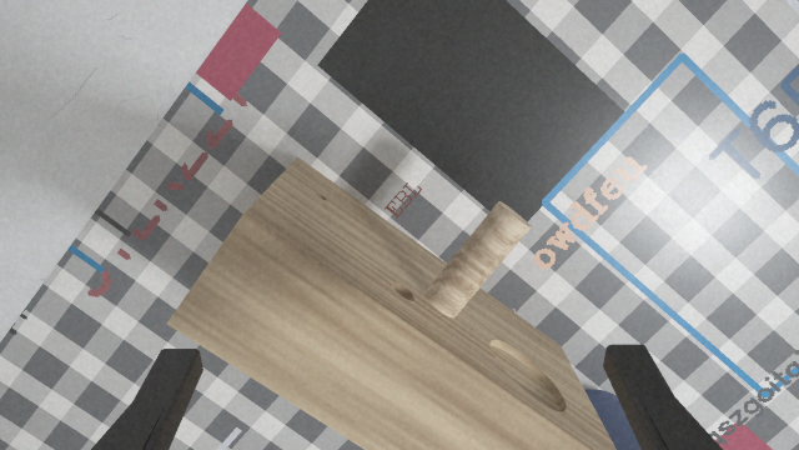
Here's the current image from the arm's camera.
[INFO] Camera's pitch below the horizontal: 74°
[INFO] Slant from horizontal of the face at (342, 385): 0°
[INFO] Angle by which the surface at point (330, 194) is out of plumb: 0°
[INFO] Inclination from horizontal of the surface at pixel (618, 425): 84°
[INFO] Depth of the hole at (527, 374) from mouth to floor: 0.3 cm
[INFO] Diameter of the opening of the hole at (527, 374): 3.7 cm
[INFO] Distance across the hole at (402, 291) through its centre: 1.1 cm
